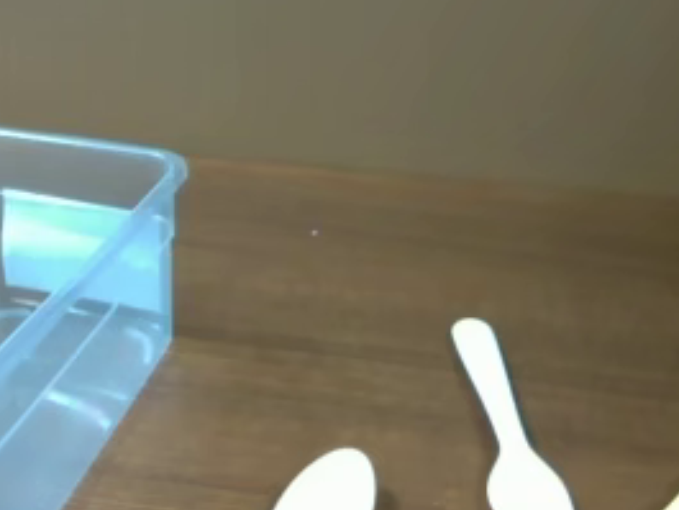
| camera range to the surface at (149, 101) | 623 mm |
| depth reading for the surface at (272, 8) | 576 mm |
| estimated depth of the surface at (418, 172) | 631 mm |
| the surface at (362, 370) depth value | 422 mm |
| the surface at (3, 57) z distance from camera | 617 mm |
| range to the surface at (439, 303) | 478 mm |
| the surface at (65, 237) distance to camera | 429 mm |
